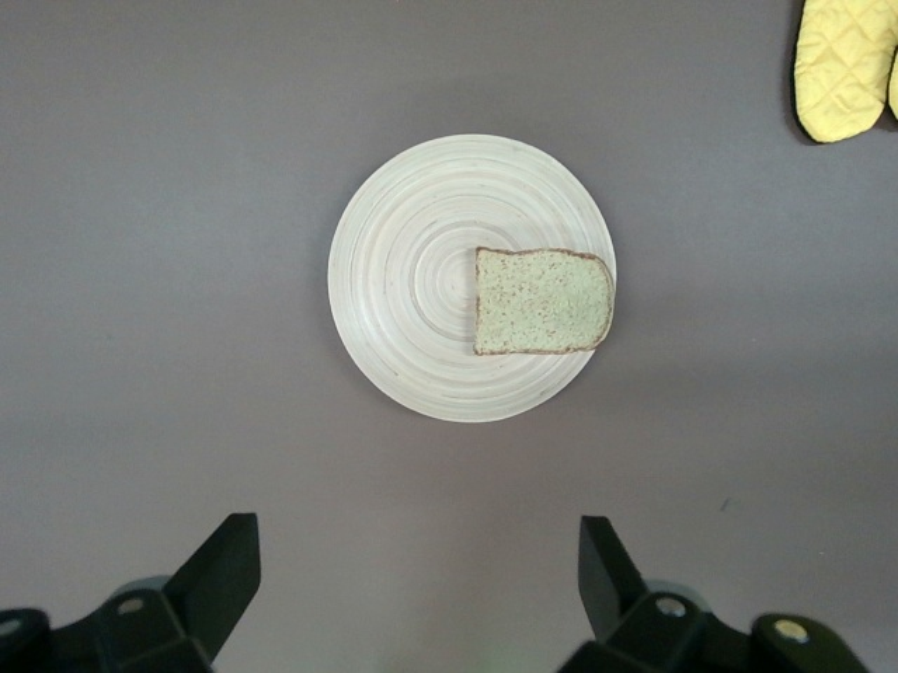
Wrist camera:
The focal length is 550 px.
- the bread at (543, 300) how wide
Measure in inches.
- 5.5 in
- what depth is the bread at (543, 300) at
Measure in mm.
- 570 mm
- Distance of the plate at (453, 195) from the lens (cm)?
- 57.7 cm
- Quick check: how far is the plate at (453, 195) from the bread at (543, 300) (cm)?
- 14.7 cm
